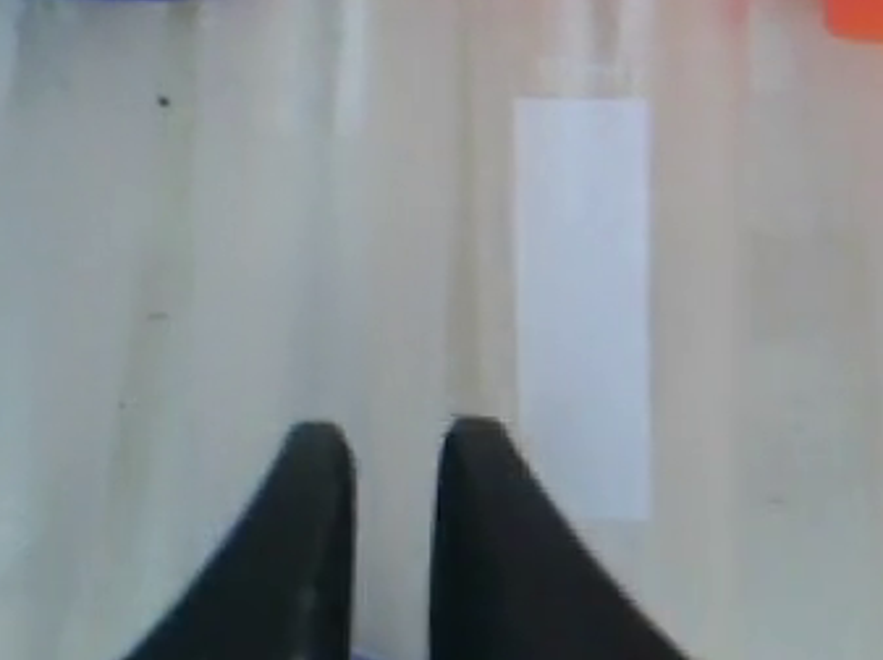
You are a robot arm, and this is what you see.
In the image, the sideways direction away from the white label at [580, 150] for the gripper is left.
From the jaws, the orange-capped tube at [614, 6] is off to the right as seen in the photo.
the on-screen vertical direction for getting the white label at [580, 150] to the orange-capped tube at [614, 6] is up
